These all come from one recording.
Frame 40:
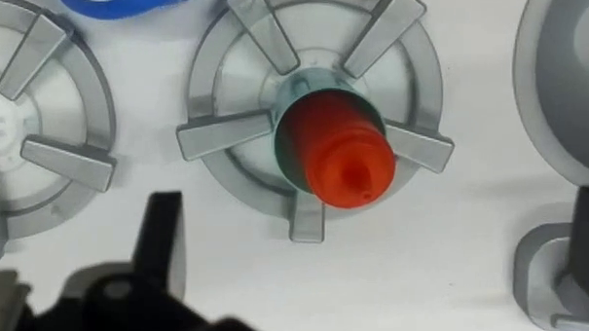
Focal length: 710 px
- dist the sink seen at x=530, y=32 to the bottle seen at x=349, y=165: 16.1 cm
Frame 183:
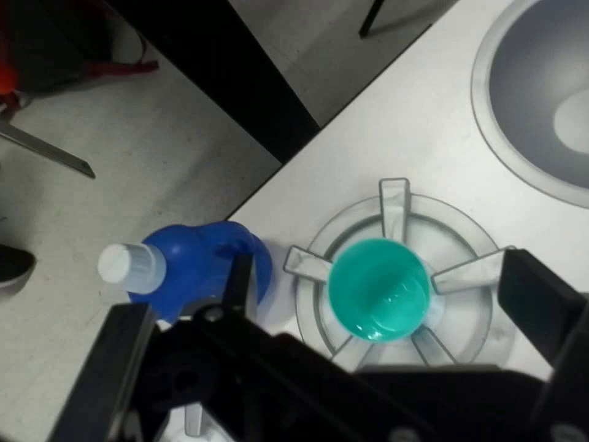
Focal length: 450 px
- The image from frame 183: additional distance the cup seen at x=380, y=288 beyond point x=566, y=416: 12.9 cm
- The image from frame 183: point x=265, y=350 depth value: 9.2 cm
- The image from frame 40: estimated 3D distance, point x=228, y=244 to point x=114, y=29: 13.3 cm
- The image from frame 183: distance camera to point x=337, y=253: 30.2 cm
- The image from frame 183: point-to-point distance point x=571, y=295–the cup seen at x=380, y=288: 8.7 cm
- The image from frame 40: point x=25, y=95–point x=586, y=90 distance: 30.1 cm
